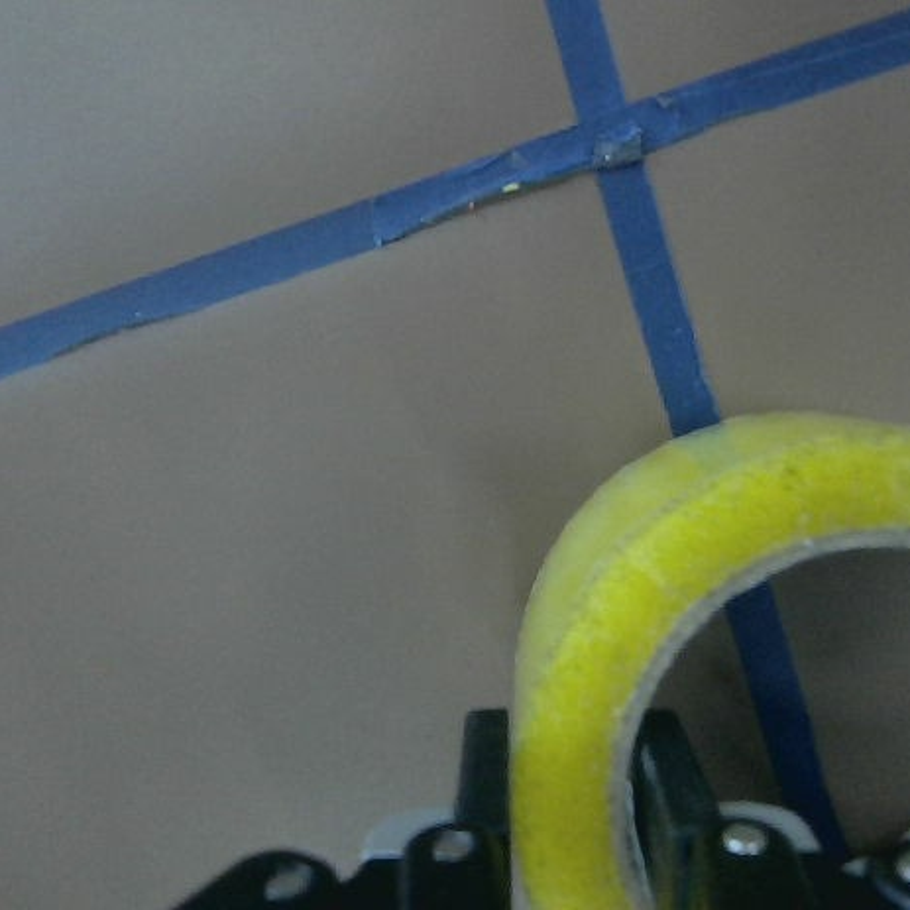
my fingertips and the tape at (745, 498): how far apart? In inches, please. roughly 2.5 inches
